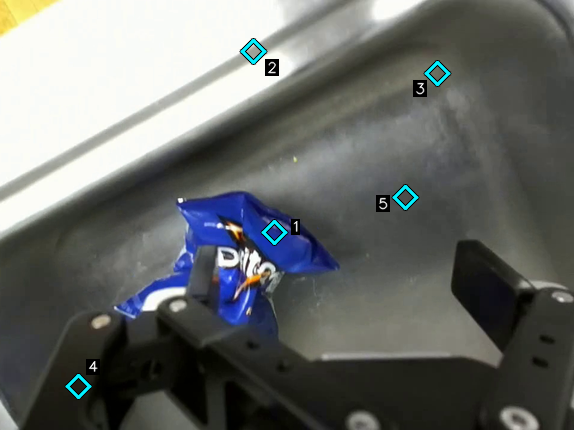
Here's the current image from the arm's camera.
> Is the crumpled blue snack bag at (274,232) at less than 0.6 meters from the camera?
Yes.
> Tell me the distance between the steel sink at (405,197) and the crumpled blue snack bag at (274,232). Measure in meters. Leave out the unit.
0.118
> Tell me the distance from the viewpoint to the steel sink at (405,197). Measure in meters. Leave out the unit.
0.355
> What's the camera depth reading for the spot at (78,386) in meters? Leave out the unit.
0.082
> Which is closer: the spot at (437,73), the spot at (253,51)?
spot at (253,51)
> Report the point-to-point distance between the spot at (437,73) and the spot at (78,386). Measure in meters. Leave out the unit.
0.316
